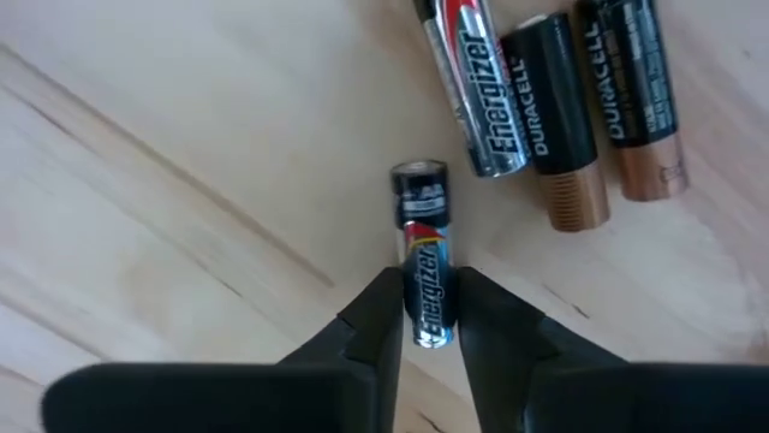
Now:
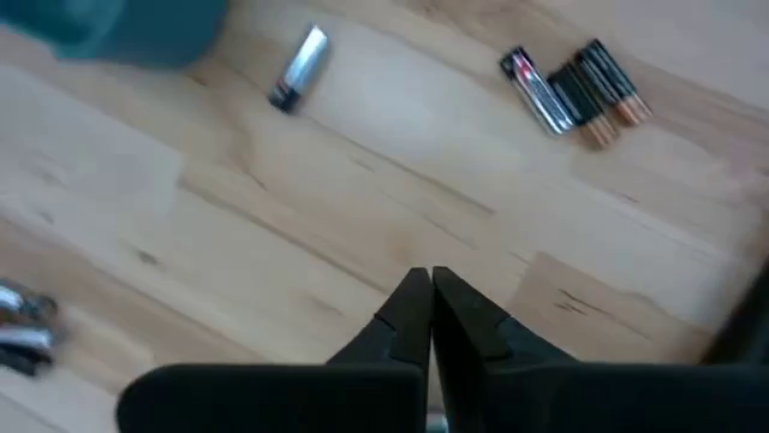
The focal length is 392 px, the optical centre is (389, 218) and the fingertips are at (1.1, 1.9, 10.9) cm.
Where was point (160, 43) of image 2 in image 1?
out of view
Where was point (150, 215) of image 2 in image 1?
out of view
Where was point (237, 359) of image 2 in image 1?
out of view
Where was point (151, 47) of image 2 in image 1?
out of view
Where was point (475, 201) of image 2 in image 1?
[296, 254]
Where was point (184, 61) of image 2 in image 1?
out of view
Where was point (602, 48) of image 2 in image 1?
[649, 3]
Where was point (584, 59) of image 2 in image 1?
[598, 19]
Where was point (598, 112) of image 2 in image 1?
[588, 157]
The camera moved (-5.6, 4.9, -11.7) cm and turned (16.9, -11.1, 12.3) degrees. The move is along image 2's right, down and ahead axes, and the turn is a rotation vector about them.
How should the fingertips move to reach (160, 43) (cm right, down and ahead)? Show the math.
Same point in image 1: out of view, so can't triangulate
Depth ≈ 19.3 cm
Right of the camera ≈ -11.5 cm
Down from the camera ≈ -8.7 cm
Offset = (right, down, depth) − fingertips = (-11.5, -8.7, 19.3) − (1.1, 1.9, 10.9) = (-12.6, -10.6, 8.4) cm
Between the fingers? no
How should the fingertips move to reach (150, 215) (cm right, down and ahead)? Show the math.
Same point in image 1: out of view, so can't triangulate
Depth ≈ 25.2 cm
Right of the camera ≈ -15.6 cm
Down from the camera ≈ -0.2 cm
Offset = (right, down, depth) − fingertips = (-15.6, -0.2, 25.2) − (1.1, 1.9, 10.9) = (-16.7, -2.1, 14.3) cm
Between the fingers? no
